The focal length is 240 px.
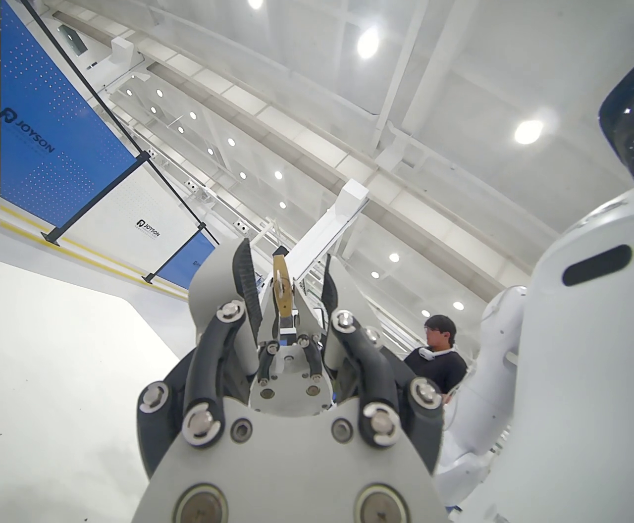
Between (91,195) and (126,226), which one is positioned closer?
(91,195)

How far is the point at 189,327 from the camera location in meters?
3.11

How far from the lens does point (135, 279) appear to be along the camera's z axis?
289.8 cm

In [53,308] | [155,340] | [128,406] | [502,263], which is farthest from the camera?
[502,263]

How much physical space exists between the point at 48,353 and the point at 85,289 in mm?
281

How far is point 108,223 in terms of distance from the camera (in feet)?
7.63

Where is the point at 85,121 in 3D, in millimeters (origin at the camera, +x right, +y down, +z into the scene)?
(-1601, -1068, 1637)

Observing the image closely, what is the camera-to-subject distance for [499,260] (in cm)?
405.1

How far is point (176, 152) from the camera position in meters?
7.53

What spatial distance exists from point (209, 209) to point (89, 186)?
221.71 inches

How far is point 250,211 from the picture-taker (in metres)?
7.45

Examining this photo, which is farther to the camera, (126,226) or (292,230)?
(292,230)

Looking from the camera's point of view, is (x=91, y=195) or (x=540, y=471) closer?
(x=540, y=471)

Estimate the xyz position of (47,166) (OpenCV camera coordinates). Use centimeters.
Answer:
(-188.4, -73.3, 161.1)

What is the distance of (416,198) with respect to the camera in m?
4.33

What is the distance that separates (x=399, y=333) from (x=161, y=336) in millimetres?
6122

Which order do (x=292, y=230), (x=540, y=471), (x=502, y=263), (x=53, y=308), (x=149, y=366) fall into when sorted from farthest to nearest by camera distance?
(x=292, y=230), (x=502, y=263), (x=149, y=366), (x=53, y=308), (x=540, y=471)

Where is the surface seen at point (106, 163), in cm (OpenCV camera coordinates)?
(-167.5, -87.0, 195.3)

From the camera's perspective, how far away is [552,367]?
19.8 cm

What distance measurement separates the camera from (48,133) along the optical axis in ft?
4.88

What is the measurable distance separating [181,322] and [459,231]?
187.25 inches

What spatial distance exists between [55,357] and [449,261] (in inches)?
218.26

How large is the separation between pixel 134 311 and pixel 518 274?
545.6 centimetres
